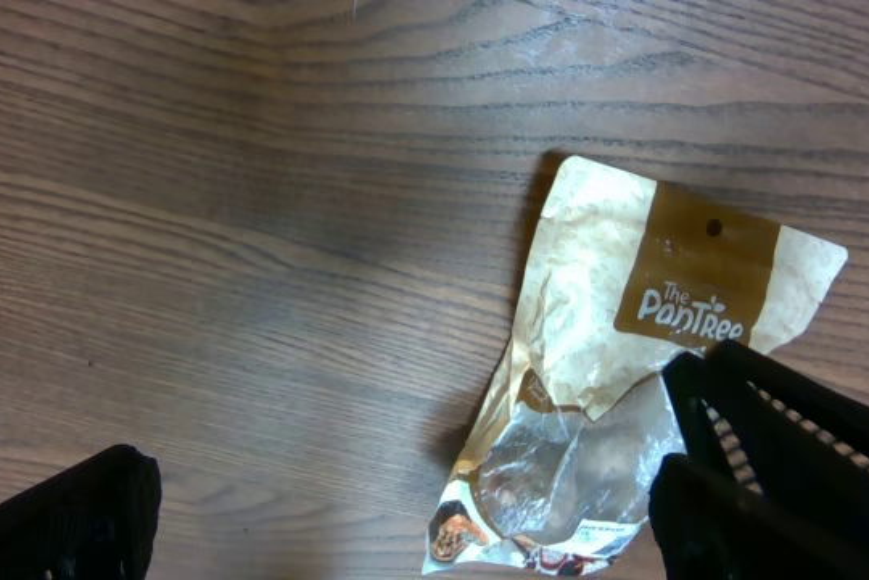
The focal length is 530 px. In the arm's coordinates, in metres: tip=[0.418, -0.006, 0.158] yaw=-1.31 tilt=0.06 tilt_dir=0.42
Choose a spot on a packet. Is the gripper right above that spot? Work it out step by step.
Packet: pixel (667, 274)
Spot straight below the gripper: (402, 228)
Gap right in the picture ≈ 0.120 m
Gap up in the picture ≈ -0.015 m
Picture right, in the arm's axes = (cos(yaw), sin(yaw)) = (cos(-1.31), sin(-1.31)) = (0.258, -0.966)
Picture up, in the arm's axes = (-sin(yaw), cos(yaw)) = (0.966, 0.258)
Move = gap right * picture right + gap up * picture up = 0.120 * (0.258, -0.966) + (-0.015) * (0.966, 0.258) = (0.016, -0.120) m
Target = tip + move = (0.418, -0.006) + (0.016, -0.120) = (0.434, -0.126) m
Distance to move = sqrt(0.016^2 + (-0.120)^2) = 0.121 m
Lined up (within 0.02 m)? 0.121 >= 0.02, so no
